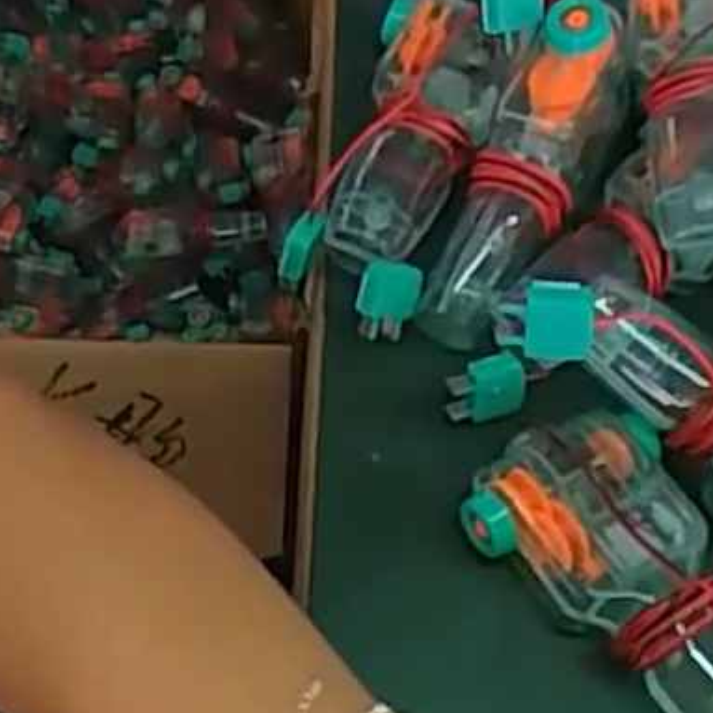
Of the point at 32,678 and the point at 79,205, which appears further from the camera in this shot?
the point at 79,205

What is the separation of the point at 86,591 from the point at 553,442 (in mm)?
168

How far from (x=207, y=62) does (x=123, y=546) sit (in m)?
0.860

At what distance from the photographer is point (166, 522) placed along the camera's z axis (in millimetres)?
313

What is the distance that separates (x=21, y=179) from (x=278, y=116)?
23.4 centimetres

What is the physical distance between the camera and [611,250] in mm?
433

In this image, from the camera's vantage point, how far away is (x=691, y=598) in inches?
14.28

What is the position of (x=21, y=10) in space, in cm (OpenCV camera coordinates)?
(-29.7, -30.6, 109.8)

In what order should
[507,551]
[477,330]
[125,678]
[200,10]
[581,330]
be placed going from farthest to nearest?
[200,10]
[477,330]
[507,551]
[581,330]
[125,678]

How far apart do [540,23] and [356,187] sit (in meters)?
0.083

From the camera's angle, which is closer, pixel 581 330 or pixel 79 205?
pixel 581 330

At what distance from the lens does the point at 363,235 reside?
426 millimetres

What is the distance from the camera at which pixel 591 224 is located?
43.2 cm

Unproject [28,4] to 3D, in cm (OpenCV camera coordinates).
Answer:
(-28.9, -30.9, 109.3)

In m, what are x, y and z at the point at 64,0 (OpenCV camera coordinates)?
(-0.252, -0.306, 1.072)

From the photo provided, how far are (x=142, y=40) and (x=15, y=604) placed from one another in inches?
34.73

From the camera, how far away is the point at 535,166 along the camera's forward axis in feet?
1.384

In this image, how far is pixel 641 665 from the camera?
1.201ft

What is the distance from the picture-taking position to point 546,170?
42.0cm

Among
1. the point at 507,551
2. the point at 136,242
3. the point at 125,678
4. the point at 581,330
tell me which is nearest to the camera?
the point at 125,678

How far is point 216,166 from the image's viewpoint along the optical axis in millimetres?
1072

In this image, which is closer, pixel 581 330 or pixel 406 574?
pixel 581 330

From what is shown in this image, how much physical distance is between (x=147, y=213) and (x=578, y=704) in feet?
2.395
